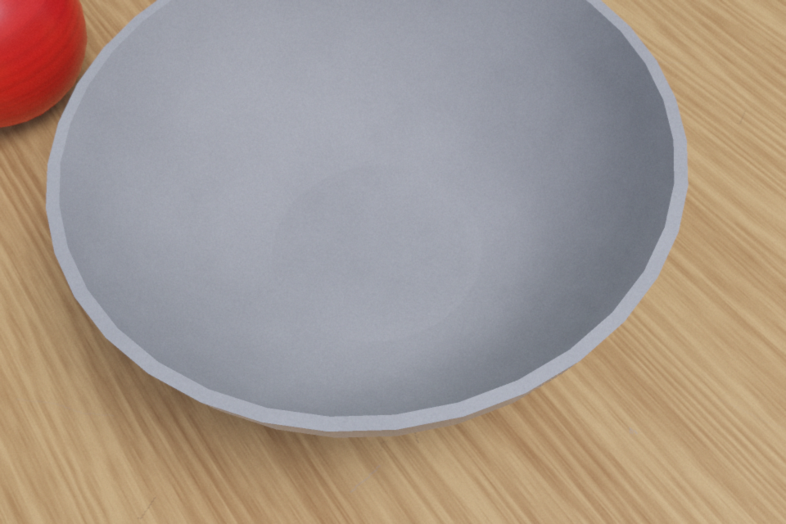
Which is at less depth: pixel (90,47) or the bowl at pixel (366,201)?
the bowl at pixel (366,201)

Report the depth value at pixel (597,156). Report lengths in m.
0.226 metres

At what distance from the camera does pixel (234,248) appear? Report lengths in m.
0.242 metres

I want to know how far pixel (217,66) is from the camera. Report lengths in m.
0.245 metres

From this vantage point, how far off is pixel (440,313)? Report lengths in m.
0.231 metres

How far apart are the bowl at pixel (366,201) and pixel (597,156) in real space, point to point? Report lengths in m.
0.068 metres

